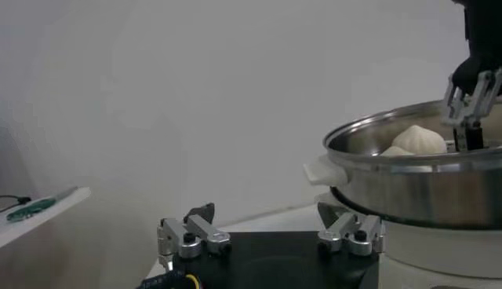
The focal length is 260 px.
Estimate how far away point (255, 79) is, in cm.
62.9
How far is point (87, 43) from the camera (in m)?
0.620
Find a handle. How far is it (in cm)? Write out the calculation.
Position in the image: (325, 173)
Endpoints: (309, 182), (340, 166)
Size in the image = sqrt((340 - 309)^2 + (182 - 166)^2) = 35 px
Actual size ≈ 4.3 cm
Depth = focal length * actual size / size in the image = 260 * 4.3 / 35 = 31.9 cm
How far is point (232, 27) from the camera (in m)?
0.606
